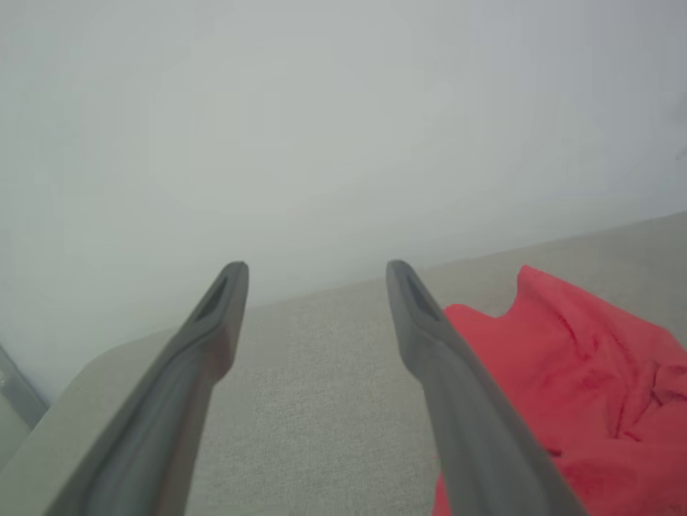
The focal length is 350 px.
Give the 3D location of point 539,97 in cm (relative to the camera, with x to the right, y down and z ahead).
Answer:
(34.7, -28.5, 61.1)

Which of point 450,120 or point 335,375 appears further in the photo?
point 450,120

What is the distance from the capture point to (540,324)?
0.335m

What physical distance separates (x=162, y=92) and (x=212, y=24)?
0.440ft

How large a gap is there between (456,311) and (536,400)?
106 millimetres

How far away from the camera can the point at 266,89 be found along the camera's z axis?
561mm

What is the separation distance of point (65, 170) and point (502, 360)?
718 millimetres

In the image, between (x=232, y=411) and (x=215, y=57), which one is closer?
(x=232, y=411)

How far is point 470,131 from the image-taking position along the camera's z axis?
623 millimetres

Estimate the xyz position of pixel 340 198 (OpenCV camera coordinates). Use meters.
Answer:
(-0.006, -0.111, 0.646)

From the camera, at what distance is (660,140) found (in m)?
0.663

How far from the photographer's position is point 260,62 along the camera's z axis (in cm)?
54.4

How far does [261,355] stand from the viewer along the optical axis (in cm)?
41.3

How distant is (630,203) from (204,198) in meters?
0.844

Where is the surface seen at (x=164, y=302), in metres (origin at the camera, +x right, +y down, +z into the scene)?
(-0.369, 0.091, 0.700)

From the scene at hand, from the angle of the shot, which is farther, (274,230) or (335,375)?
(274,230)

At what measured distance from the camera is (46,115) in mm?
532

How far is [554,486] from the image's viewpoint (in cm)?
5.1

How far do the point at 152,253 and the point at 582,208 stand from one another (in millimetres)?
856

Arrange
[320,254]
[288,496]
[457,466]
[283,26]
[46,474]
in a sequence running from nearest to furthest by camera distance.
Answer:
[457,466], [288,496], [46,474], [283,26], [320,254]

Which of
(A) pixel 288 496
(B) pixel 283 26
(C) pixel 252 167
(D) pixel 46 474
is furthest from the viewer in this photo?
(C) pixel 252 167

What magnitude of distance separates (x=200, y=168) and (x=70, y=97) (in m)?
0.230

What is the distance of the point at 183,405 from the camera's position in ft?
0.219
